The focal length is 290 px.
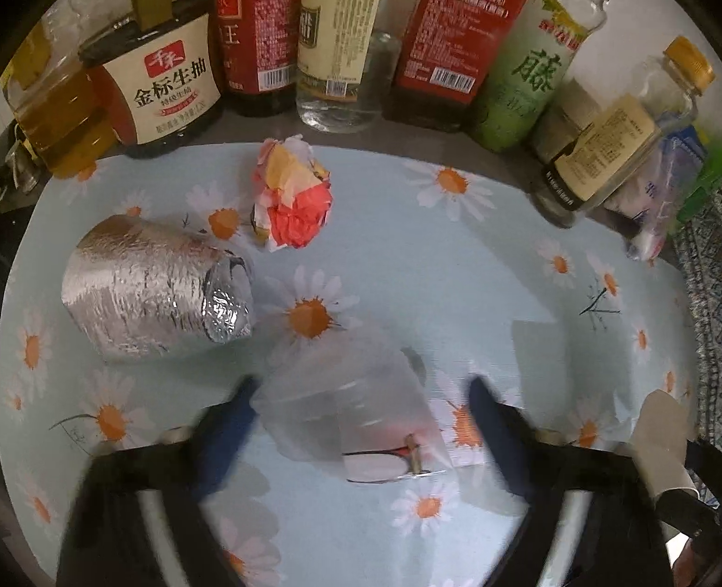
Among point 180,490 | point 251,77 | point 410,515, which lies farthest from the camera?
point 251,77

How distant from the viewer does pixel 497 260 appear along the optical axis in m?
0.167

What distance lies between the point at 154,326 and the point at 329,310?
8.3cm

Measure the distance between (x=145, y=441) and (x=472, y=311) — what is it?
0.636 ft

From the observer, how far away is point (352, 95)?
14.5cm

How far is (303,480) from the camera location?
0.112 metres

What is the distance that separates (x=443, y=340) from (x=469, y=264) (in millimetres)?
50

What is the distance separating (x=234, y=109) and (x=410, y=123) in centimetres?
14.0

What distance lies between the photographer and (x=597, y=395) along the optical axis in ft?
0.489

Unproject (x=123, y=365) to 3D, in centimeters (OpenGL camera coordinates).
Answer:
(-12.9, -3.7, -11.3)

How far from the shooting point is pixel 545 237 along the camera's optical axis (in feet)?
0.599

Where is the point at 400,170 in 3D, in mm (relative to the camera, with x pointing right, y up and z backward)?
(26, 82, -177)

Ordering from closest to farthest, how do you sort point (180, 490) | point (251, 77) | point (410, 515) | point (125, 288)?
point (180, 490), point (125, 288), point (410, 515), point (251, 77)

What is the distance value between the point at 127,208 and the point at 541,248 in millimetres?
293

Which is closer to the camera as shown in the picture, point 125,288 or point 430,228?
point 125,288

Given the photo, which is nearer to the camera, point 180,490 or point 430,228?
point 180,490

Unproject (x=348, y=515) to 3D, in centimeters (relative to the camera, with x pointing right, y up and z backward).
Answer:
(-0.7, -10.8, -10.9)

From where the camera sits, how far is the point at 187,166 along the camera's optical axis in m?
0.157

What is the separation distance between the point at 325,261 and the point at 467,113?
169mm

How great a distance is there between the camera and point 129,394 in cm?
10.9

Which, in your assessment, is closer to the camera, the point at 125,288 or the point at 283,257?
the point at 125,288

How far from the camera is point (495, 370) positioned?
0.472 ft

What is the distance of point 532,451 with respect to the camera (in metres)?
0.062
